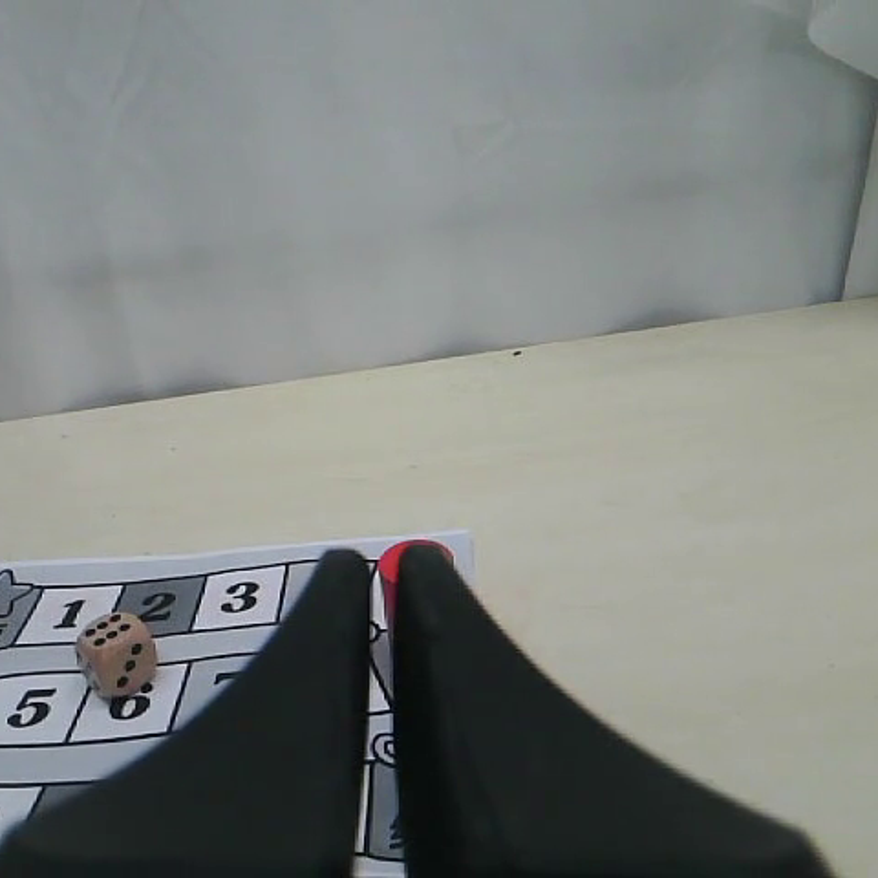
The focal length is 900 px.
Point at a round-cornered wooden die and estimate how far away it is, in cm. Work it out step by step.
Position in the image: (117, 648)
Edges: (100, 616), (133, 692)
Apparent span = √((133 − 100)² + (692 − 616)²) = 83 px
Real span ≈ 3.8 cm
Depth = focal length × real span / apparent span = 900 × 3.8 / 83 = 41.2 cm
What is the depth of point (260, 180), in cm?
66.2
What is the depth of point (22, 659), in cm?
45.9
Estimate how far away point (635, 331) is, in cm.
73.7
